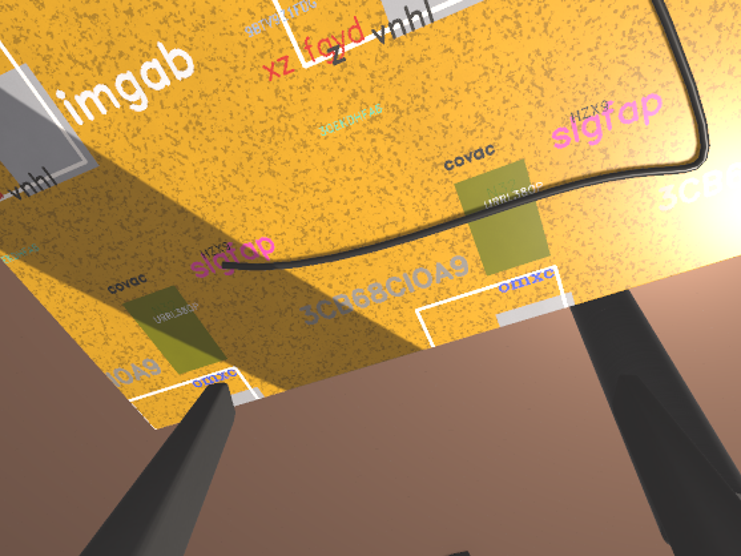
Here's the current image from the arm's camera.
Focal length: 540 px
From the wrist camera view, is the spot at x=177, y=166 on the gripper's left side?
Yes.
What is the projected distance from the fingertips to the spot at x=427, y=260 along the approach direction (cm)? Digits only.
24.9
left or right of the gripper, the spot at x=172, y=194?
left
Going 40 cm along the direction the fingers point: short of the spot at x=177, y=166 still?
No.
